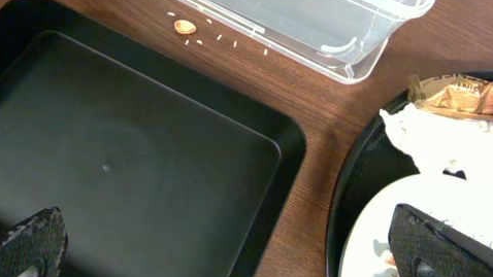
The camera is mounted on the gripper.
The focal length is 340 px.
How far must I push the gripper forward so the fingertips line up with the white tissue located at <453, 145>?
6.3 in
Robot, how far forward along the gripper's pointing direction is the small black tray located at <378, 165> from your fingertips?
6.6 in
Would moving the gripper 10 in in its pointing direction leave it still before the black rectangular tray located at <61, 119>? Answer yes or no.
No
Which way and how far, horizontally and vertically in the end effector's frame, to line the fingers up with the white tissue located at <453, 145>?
Right by 7.2 in, then down by 3.1 in
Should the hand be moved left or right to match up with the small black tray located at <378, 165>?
Right
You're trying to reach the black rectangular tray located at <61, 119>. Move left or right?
Left
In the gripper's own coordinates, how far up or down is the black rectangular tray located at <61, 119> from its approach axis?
Down by 2.4 in
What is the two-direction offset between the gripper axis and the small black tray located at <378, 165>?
Right by 5.1 in, then down by 4.0 in
